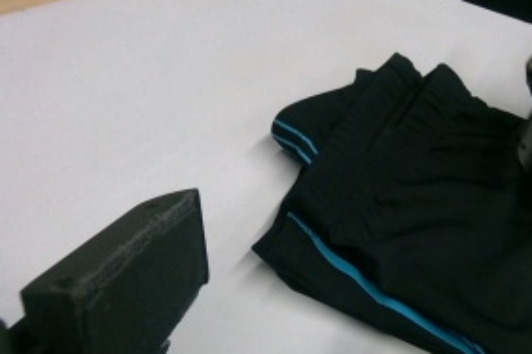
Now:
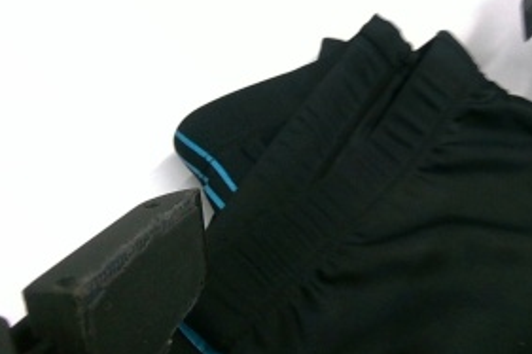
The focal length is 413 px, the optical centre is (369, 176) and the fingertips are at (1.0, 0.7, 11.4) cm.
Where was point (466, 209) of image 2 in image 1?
[461, 173]
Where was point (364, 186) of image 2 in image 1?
[395, 156]
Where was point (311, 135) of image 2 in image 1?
[359, 125]
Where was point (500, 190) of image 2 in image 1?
[482, 163]
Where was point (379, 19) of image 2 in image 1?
[399, 56]
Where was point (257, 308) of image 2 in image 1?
[342, 212]
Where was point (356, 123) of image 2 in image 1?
[386, 120]
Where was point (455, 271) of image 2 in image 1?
[455, 206]
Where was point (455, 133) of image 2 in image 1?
[452, 127]
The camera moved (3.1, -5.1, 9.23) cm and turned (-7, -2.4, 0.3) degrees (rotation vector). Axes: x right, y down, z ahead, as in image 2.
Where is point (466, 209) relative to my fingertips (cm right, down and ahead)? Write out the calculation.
In image 1: (461, 173)
Lens distortion: small
With the camera's turn undone = (461, 173) rotated by (7, 2.4, -0.3) degrees = (480, 121)
Shift in y = 121 - 209 = -88 px
Pixels from centre = 121 - 176 = -55 px
Depth = (focal length · move down - pixels from centre · move ahead) / shift = (413 · (-5.1) - (-55) · 9.23) / (-88) = (-2106.3 - (-507.65)) / (-88) = -1598.65 / (-88) = 18.2 cm
Right of the camera = (x - centre x) · depth / focal length = (466 - 369) · 18.2 / 413 = 4.3 cm
Down from the camera = (y - centre y) · depth / focal length = (209 - 176) · 18.2 / 413 = 1.5 cm
From the fingertips = (right, down, depth) - fingertips = (4.3, 1.5, 18.2) - (1.0, 0.7, 11.4) = (3.3, 0.8, 6.8) cm
Between the fingers? no
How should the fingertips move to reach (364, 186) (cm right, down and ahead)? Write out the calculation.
In image 1: (395, 156)
Lens distortion: small
With the camera's turn undone = (395, 156) rotated by (7, 2.4, -0.3) degrees = (413, 105)
Shift in y = 105 - 186 = -81 px
Pixels from centre = 105 - 176 = -71 px
Depth = (focal length · move down - pixels from centre · move ahead) / shift = (413 · (-5.1) - (-71) · 9.23) / (-81) = (-2106.3 - (-655.33)) / (-81) = -1450.97 / (-81) = 17.9 cm
Right of the camera = (x - centre x) · depth / focal length = (364 - 369) · 17.9 / 413 = -0.2 cm
Down from the camera = (y - centre y) · depth / focal length = (186 - 176) · 17.9 / 413 = 0.4 cm
From the fingertips = (right, down, depth) - fingertips = (-0.2, 0.4, 17.9) - (1.0, 0.7, 11.4) = (-1.2, -0.3, 6.5) cm
Between the fingers? no
